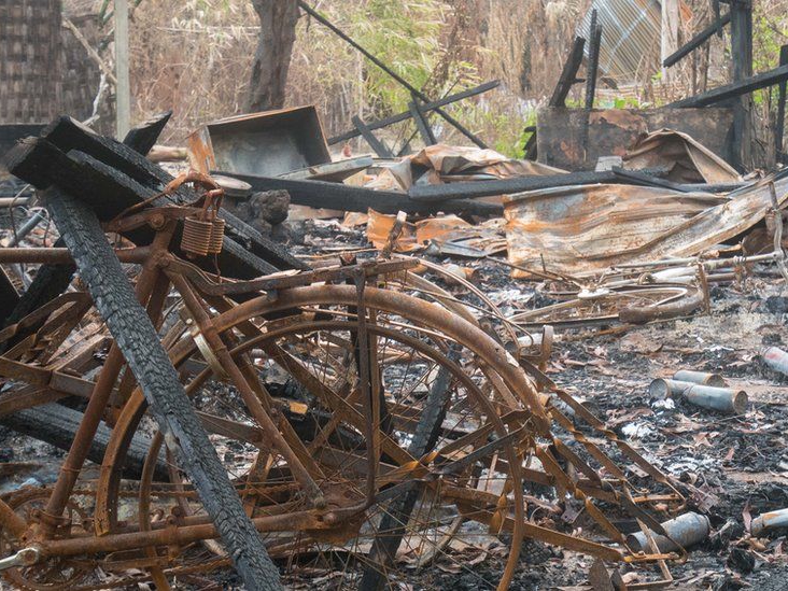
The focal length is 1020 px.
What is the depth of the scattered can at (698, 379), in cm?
602.3
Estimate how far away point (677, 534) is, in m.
3.908
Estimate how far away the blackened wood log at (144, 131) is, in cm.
357.8
